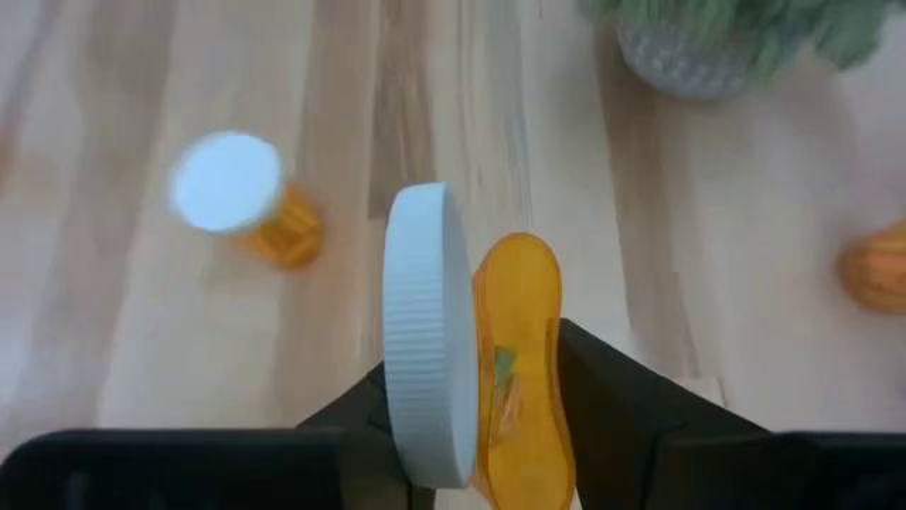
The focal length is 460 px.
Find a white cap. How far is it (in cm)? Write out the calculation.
Position in the image: (228, 174)
Opposite edges: (171, 182), (282, 182)
Apparent size = 282 - 171 = 111 px
Actual size: about 4.6 cm
Distance = focal length * actual size / apparent size = 460 * 4.6 / 111 = 19.1 cm
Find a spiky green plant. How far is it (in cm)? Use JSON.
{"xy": [769, 27], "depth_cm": 17.1}
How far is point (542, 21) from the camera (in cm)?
28.0
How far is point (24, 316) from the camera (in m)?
0.242
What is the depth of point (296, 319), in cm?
23.2
